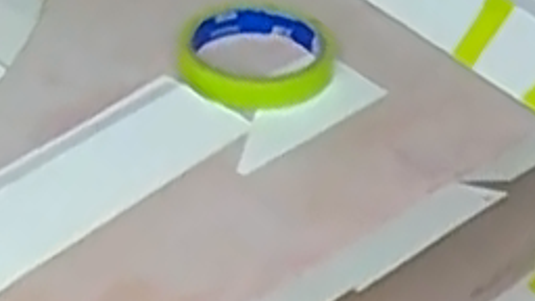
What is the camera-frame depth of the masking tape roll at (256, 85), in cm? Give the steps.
Edges: (177, 59), (335, 59)
Real size across the line of sight ≈ 9.4 cm
Apparent size = 335 - 177 = 158 px
Focal length ≈ 1160 px
Depth = focal length × real size / apparent size = 1160 × 9.4 / 158 = 69.0 cm
